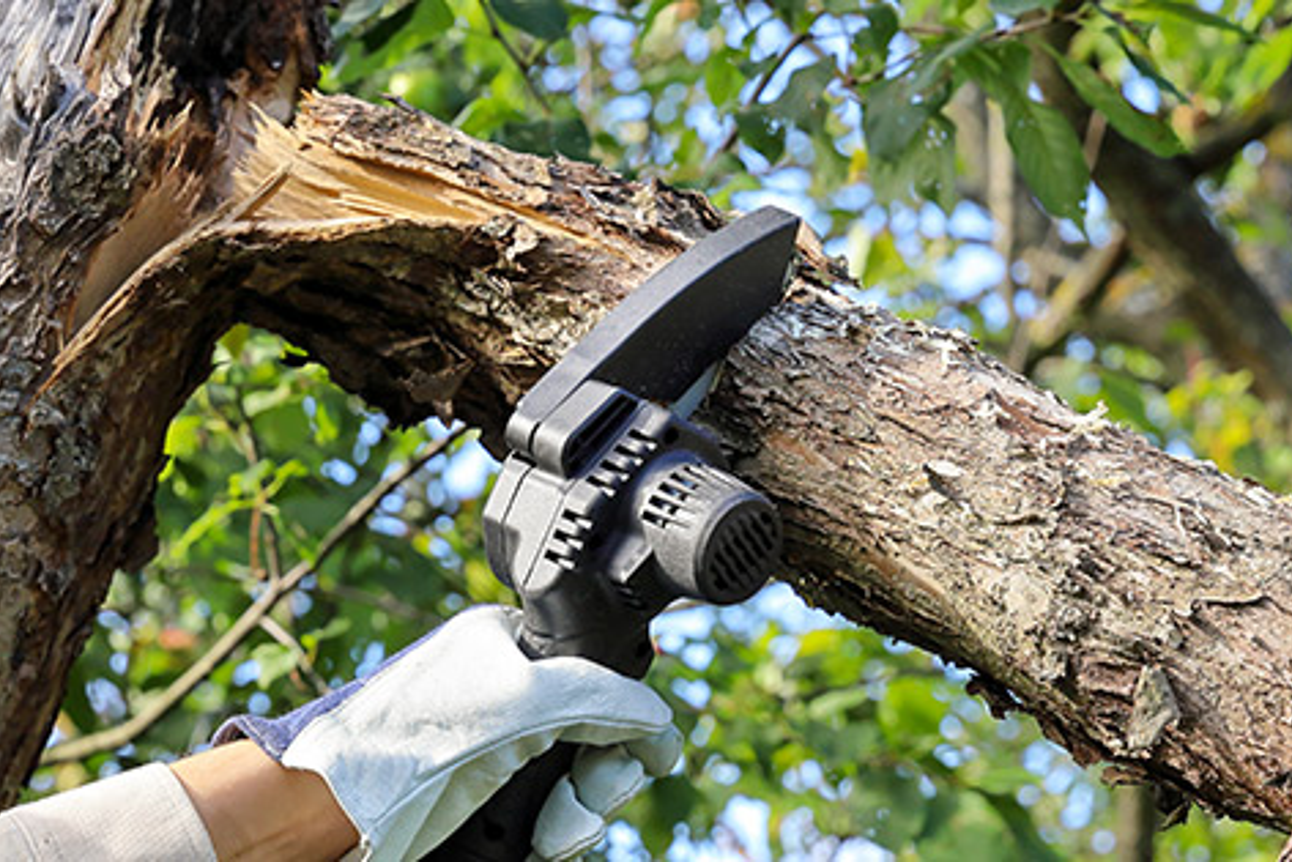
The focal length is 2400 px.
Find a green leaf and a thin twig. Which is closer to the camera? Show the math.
Green leaf: pixel (1033, 129), depth ≈ 98.3 cm
Thin twig: pixel (242, 622), depth ≈ 117.8 cm
Compare the depths: 98.3 < 117.8
Closer to the camera: green leaf
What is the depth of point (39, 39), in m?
0.819
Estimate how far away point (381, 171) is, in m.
0.804
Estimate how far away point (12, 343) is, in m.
0.786
